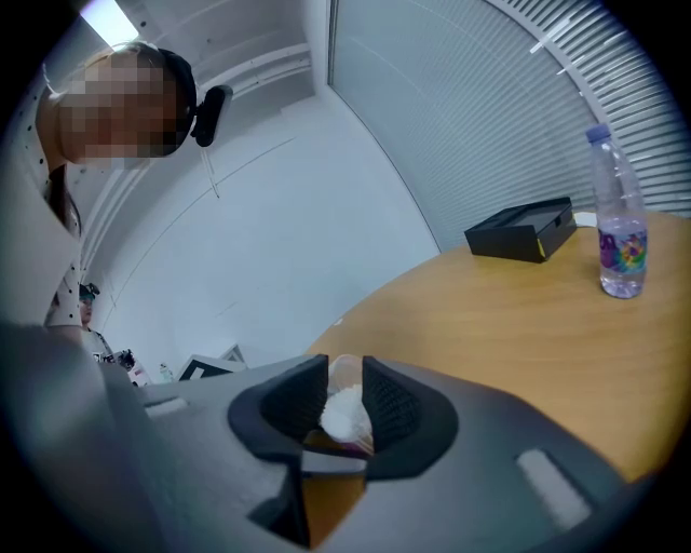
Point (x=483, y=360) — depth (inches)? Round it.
Close to 6 inches.
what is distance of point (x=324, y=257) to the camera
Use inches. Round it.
Maybe 51 inches.
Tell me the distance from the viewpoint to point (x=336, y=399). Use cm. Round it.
It's about 13 centimetres away.
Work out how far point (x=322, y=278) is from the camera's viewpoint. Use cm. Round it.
131 centimetres.
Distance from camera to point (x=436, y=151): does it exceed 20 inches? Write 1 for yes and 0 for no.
1
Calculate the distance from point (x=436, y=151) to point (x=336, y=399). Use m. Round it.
Around 1.05 metres.
